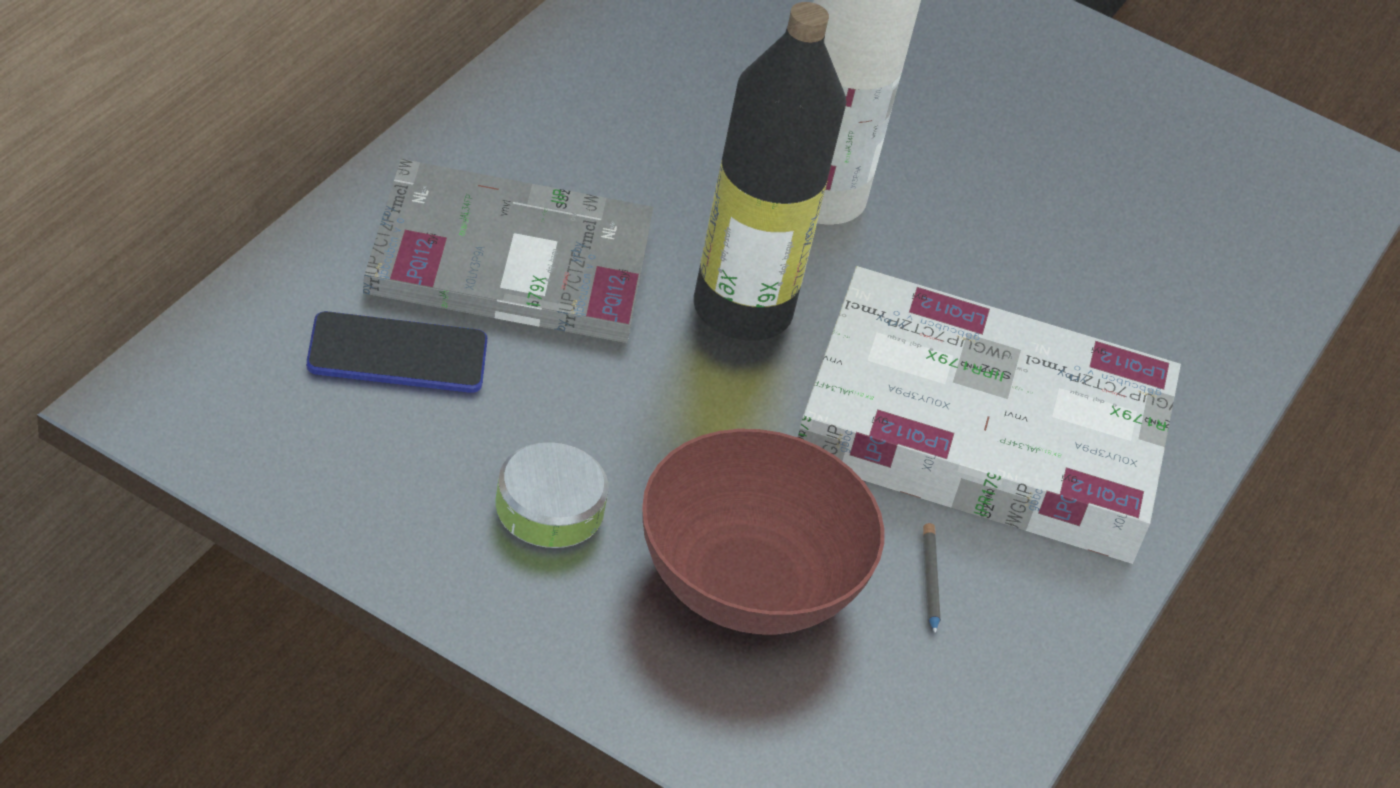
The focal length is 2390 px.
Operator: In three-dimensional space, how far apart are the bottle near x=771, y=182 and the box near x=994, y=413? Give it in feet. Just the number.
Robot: 0.9
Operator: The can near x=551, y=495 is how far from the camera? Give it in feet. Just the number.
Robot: 6.0
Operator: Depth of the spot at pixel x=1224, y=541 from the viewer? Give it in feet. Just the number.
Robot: 9.3
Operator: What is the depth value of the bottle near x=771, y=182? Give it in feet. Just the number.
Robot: 6.2
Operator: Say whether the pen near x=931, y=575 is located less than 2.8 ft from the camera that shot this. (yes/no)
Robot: no
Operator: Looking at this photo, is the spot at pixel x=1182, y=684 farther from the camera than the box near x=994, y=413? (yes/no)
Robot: yes
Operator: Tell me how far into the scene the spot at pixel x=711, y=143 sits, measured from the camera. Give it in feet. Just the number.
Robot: 7.2
